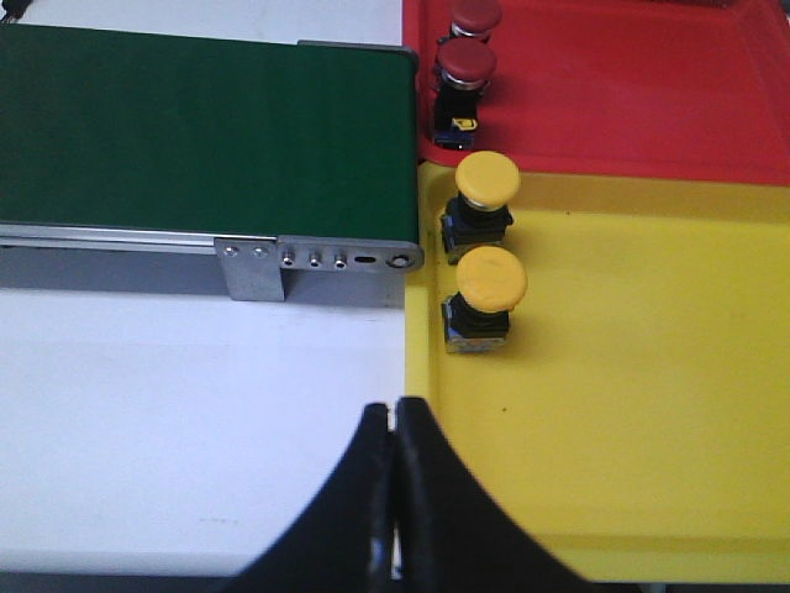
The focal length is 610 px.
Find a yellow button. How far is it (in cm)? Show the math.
Location: (489, 274)
Edge pixels: (457, 279), (526, 279)
Span in the image = 526 - 457 = 69 px
Real span ≈ 3.6 cm
Distance from the camera = focal length · real span / span in the image = 610 · 3.6 / 69 = 31.8 cm
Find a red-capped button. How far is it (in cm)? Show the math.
Location: (467, 58)
Edge pixels: (438, 59), (495, 59)
Span in the image = 495 - 438 = 57 px
Real span ≈ 3.7 cm
Distance from the camera = focal length · real span / span in the image = 610 · 3.7 / 57 = 39.6 cm
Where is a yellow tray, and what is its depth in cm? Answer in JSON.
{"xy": [623, 425], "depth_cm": 35.8}
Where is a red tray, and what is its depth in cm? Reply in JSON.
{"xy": [612, 87], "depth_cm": 49.9}
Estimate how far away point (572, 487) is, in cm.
33.8
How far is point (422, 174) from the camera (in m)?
0.41
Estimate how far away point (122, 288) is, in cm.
38.4
